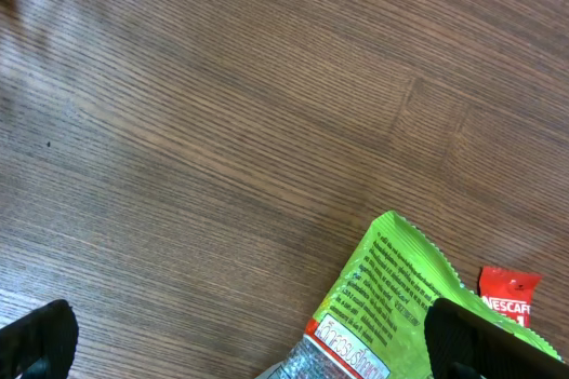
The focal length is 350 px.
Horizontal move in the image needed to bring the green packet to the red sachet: right.
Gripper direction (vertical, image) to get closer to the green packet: down.
